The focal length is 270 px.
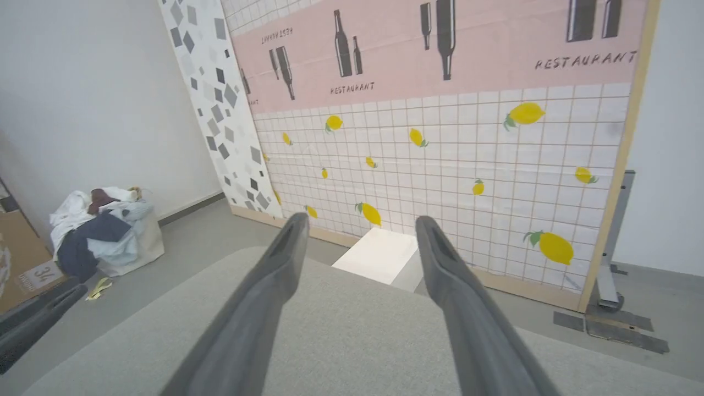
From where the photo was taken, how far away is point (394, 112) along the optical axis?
0.833 m

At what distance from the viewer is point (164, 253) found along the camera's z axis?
1.548 meters

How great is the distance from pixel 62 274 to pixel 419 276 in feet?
5.554

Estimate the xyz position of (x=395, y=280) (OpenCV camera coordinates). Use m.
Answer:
(0.125, 0.247, 0.795)

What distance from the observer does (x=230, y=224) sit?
5.641 feet

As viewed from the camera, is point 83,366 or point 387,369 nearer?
point 387,369

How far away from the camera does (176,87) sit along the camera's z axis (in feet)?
5.873

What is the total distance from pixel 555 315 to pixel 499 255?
21.0cm

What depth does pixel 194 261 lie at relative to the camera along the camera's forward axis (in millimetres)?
1398

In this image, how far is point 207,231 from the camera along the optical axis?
1.703m

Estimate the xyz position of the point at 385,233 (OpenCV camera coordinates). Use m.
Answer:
(0.125, 0.141, 1.031)

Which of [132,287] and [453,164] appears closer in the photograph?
[453,164]

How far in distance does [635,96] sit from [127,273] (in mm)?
2076

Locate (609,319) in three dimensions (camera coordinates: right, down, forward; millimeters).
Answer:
(682, 328, 693)

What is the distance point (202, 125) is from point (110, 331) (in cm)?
131.7

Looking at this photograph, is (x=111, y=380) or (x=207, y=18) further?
(x=207, y=18)

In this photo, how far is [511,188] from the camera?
72.5 cm

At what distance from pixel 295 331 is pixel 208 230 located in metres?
1.555

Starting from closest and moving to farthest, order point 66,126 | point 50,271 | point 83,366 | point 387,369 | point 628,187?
point 387,369
point 83,366
point 628,187
point 50,271
point 66,126

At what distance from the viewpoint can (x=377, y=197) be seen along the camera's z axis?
39.77 inches

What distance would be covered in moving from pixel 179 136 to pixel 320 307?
1.915 m

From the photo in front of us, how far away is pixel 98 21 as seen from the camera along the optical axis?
4.673 feet

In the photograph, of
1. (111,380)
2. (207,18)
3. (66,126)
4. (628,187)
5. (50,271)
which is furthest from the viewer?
(66,126)
